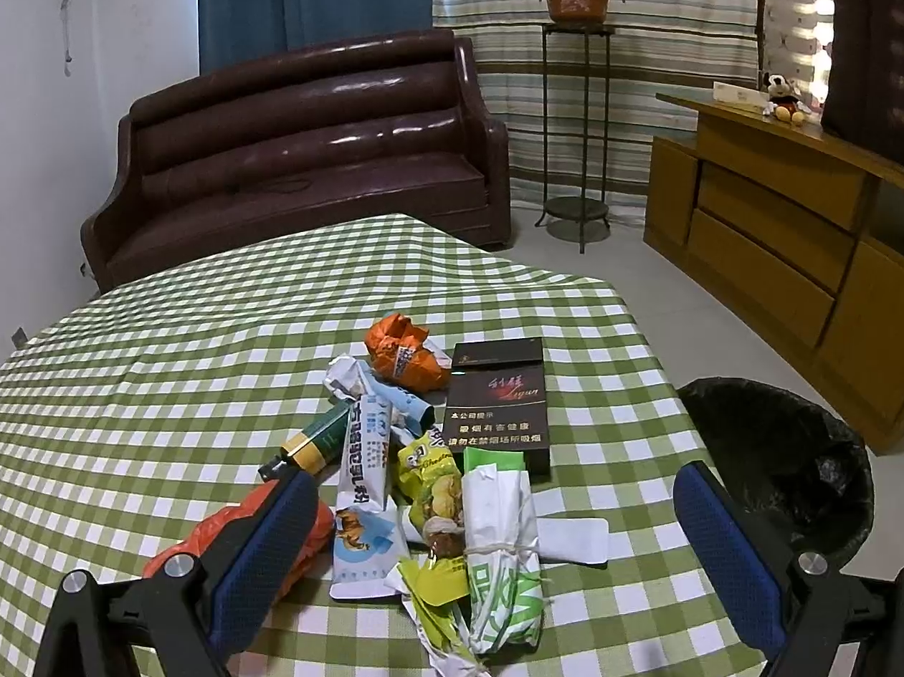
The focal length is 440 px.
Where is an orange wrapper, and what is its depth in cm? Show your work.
Pixel: (401, 360)
Edges: (383, 318), (424, 392)
Apparent span = sqrt((424 - 383)**2 + (392 - 318)**2) = 85 px
Physical span ~ 5.4 cm
Depth = focal length * physical span / apparent span = 440 * 5.4 / 85 = 28.0 cm
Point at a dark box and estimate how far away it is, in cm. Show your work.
Pixel: (497, 392)
Edges: (446, 412), (545, 405)
Apparent span = sqrt((545 - 446)**2 + (412 - 405)**2) = 99 px
Physical span ~ 5.4 cm
Depth = focal length * physical span / apparent span = 440 * 5.4 / 99 = 24.0 cm
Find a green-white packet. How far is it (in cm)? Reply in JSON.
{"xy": [501, 535], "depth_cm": 16.1}
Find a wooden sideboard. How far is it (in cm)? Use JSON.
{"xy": [792, 224], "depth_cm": 101.3}
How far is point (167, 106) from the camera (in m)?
1.474
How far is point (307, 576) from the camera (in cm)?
17.7
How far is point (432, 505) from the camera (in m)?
0.178
